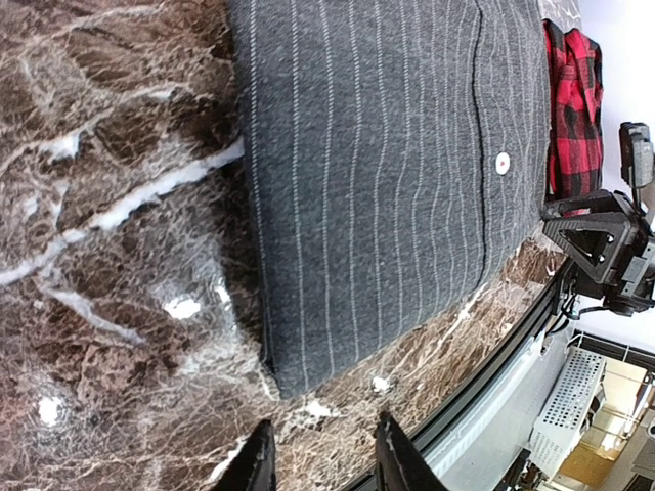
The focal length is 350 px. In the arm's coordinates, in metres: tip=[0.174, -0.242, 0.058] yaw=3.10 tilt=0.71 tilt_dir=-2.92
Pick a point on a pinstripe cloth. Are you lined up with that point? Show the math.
Pinstripe cloth: at (383, 106)
Going straight down, the gripper lands at: (246, 365)
Offset right in the picture: about 0.046 m
Offset up in the picture: about 0.094 m
Picture right, in the arm's axes = (cos(yaw), sin(yaw)) = (cos(3.10), sin(3.10)) = (-0.999, 0.042)
Picture up, in the arm's axes = (-sin(yaw), cos(yaw)) = (-0.042, -0.999)
Move = offset right * picture right + offset up * picture up = 0.046 * (-0.999, 0.042) + 0.094 * (-0.042, -0.999) = (-0.050, -0.092) m
Goal = tip + move = (0.174, -0.242) + (-0.050, -0.092) = (0.124, -0.334) m
Length of the move = sqrt((-0.050)^2 + (-0.092)^2) = 0.105 m
Lined up (within 0.02 m)? 0.105 >= 0.02, so no
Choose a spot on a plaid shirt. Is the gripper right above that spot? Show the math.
Plaid shirt: at (574, 55)
Going straight down, the gripper lands at: (246, 365)
Offset right in the picture: about 0.382 m
Offset up in the picture: about 0.210 m
Picture right, in the arm's axes = (cos(yaw), sin(yaw)) = (cos(3.10), sin(3.10)) = (-0.999, 0.042)
Picture up, in the arm's axes = (-sin(yaw), cos(yaw)) = (-0.042, -0.999)
Move = offset right * picture right + offset up * picture up = 0.382 * (-0.999, 0.042) + 0.210 * (-0.042, -0.999) = (-0.390, -0.194) m
Goal = tip + move = (0.174, -0.242) + (-0.390, -0.194) = (-0.216, -0.436) m
Length of the move = sqrt((-0.390)^2 + (-0.194)^2) = 0.436 m
Lined up (within 0.02 m)? 0.436 >= 0.02, so no
